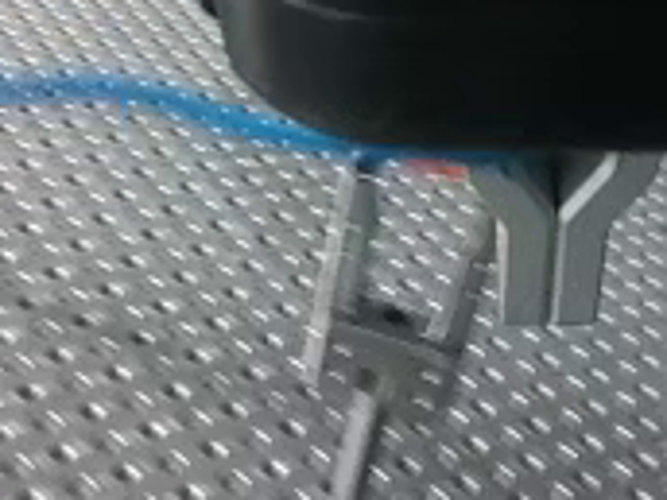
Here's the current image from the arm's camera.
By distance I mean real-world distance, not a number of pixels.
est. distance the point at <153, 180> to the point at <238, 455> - 16.2 cm
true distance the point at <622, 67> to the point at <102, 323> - 35.4 cm
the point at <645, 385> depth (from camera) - 45.0 cm
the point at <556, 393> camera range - 43.6 cm
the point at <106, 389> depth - 39.5 cm
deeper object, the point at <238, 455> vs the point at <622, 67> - The point at <238, 455>
